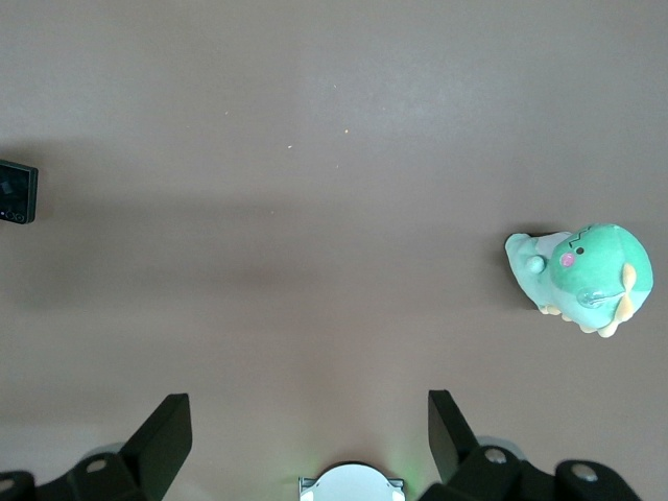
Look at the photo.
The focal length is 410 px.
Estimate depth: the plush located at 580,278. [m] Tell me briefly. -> Roughly 0.455 meters.
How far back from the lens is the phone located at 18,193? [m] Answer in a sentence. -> It's roughly 0.572 meters from the lens.
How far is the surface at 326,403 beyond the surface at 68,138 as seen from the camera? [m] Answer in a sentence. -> The surface at 326,403 sits 0.112 meters further back.
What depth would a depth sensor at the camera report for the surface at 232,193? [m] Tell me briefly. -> Around 0.587 meters.
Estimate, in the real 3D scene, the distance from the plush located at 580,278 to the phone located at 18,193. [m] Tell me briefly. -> Looks like 0.751 meters.
